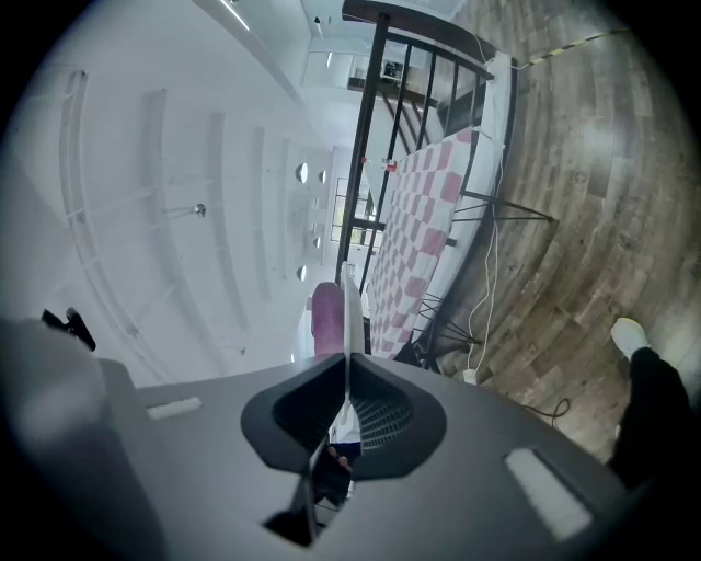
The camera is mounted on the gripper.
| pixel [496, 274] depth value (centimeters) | 95.5 |
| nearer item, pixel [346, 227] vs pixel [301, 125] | pixel [346, 227] |
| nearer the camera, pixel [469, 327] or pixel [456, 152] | pixel [456, 152] |
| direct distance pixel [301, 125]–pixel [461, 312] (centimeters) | 514.9 |
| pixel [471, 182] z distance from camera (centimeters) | 111.6 |
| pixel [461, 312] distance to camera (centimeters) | 126.1 |
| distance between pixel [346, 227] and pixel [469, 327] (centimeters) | 125.8 |
